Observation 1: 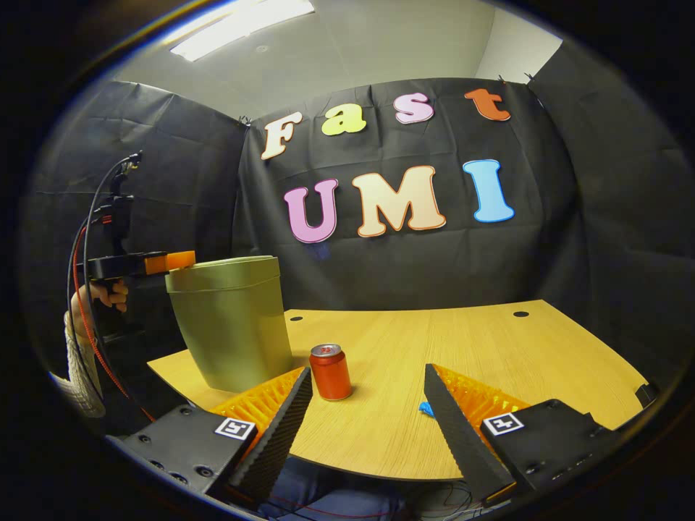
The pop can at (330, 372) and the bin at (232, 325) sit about 17.8 cm from each other.
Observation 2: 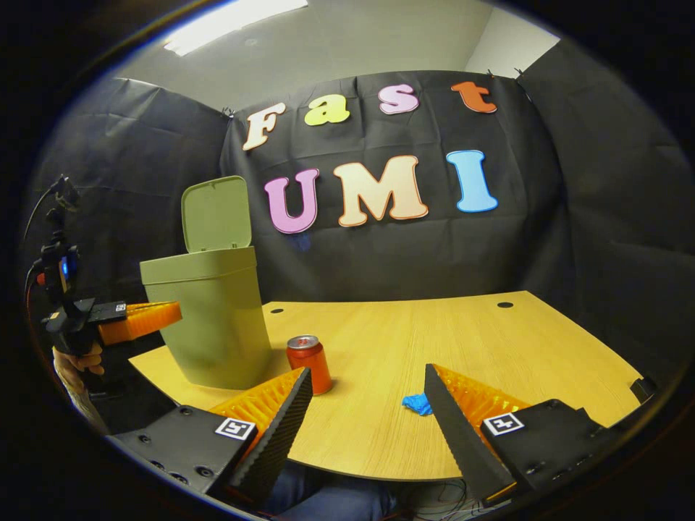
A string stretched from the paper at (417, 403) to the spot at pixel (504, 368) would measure 17.2 cm.
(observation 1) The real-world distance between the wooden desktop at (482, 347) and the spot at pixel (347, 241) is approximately 71.3 cm.
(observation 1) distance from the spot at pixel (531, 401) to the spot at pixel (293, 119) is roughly 151.0 cm
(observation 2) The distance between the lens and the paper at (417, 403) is 25.0 cm.
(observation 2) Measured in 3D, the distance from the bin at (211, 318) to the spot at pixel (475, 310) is 64.0 cm.
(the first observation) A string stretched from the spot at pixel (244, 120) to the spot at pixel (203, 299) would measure 141.1 cm.
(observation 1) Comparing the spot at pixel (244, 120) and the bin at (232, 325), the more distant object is the spot at pixel (244, 120).
